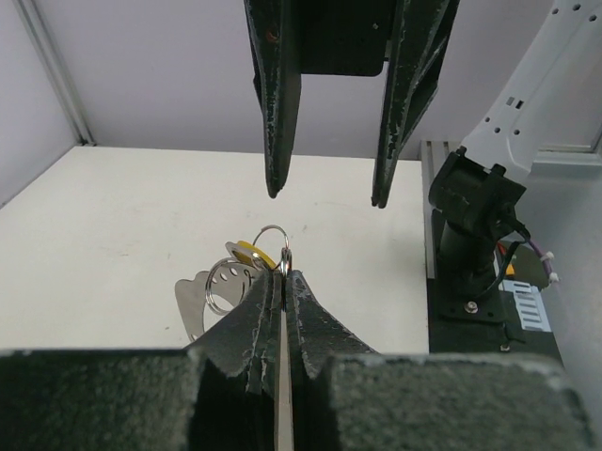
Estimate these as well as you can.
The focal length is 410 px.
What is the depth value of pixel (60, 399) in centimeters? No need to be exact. 3 cm
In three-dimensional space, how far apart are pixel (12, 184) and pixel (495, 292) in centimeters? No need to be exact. 81 cm
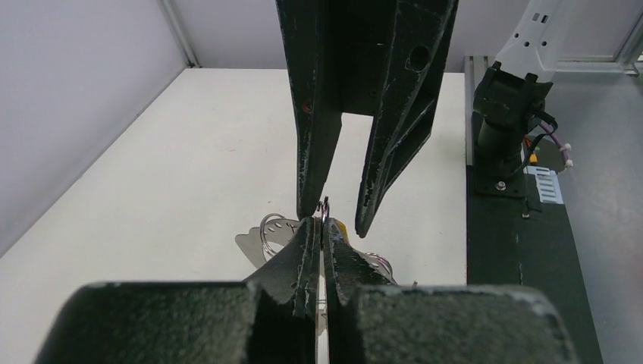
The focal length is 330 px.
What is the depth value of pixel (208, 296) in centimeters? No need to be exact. 3 cm
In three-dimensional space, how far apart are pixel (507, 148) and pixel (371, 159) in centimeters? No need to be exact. 41 cm
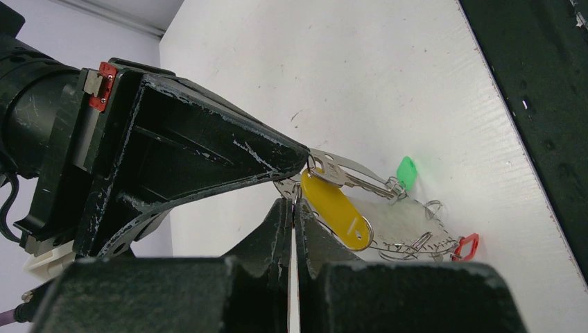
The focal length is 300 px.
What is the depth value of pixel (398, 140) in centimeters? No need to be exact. 33 cm
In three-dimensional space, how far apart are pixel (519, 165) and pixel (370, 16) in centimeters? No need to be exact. 24 cm
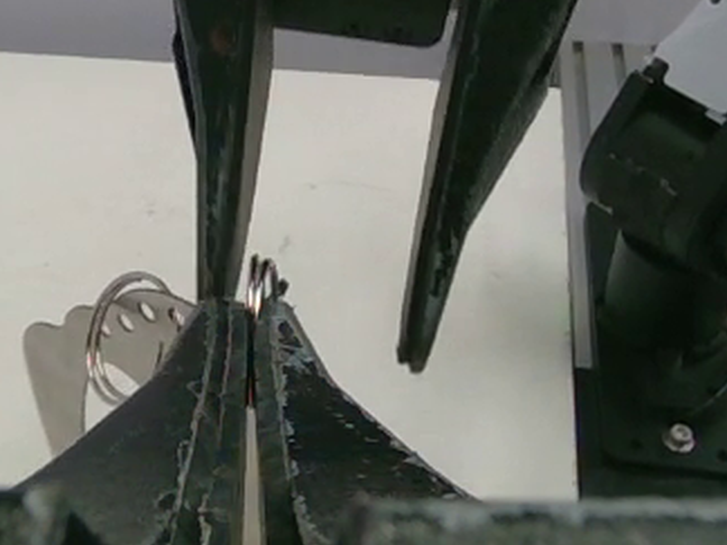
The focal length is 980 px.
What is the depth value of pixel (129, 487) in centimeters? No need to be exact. 8 cm
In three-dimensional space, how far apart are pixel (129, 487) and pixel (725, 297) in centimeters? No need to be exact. 47 cm
